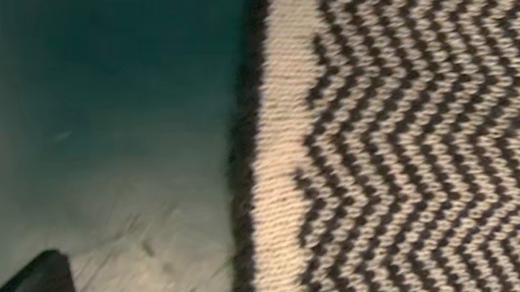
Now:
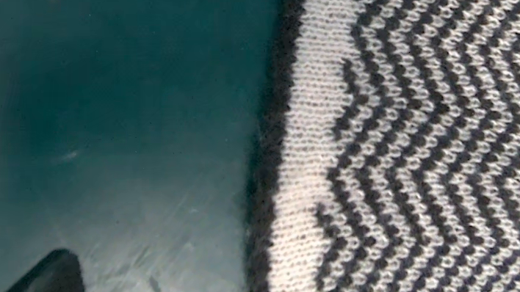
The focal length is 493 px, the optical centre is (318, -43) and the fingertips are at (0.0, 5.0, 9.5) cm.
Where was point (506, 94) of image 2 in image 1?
[476, 57]
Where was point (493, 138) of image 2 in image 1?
[465, 99]
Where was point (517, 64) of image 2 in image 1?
[486, 28]
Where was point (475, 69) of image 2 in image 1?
[445, 35]
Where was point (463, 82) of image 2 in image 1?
[433, 48]
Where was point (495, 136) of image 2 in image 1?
[467, 98]
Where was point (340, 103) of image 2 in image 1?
[311, 75]
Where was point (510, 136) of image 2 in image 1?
[481, 96]
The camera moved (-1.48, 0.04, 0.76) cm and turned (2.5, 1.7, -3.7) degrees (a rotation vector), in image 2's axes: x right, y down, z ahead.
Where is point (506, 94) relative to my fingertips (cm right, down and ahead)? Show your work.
Match in image 1: (476, 57)
Lens distortion: small
Without the rotation = (476, 57) rotated by (-2.5, -1.7, 3.7) degrees = (454, 88)
Parallax in x = 454 - 506 = -52 px
Pixels from centre = 454 - 318 = 136 px
Depth = (focal length · move right - pixels from centre · move ahead) / parallax = (493 · (-1.48) - 136 · 0.76) / (-52) = (-729.64 - 103.36) / (-52) = -833 / (-52) = 16.0 cm
Right of the camera ≈ 6.1 cm
Down from the camera ≈ 4.2 cm
Offset = (right, down, depth) - fingertips = (6.1, 4.2, 16.0) - (0.0, 5.0, 9.5) = (6.1, -0.8, 6.5) cm
Would the fingertips close on that exact spot? no
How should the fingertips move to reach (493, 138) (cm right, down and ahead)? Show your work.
Match in image 1: (465, 99)
Lens distortion: small
Without the rotation = (465, 99) rotated by (-2.5, -1.7, 3.7) degrees = (441, 130)
Parallax in x = 441 - 493 = -52 px
Pixels from centre = 441 - 318 = 123 px
Depth = (focal length · move right - pixels from centre · move ahead) / parallax = (493 · (-1.48) - 123 · 0.76) / (-52) = (-729.64 - 93.48) / (-52) = -823.12 / (-52) = 15.8 cm
Right of the camera ≈ 5.6 cm
Down from the camera ≈ 5.4 cm
Offset = (right, down, depth) - fingertips = (5.6, 5.4, 15.8) - (0.0, 5.0, 9.5) = (5.6, 0.4, 6.3) cm
Would the fingertips close on that exact spot? no
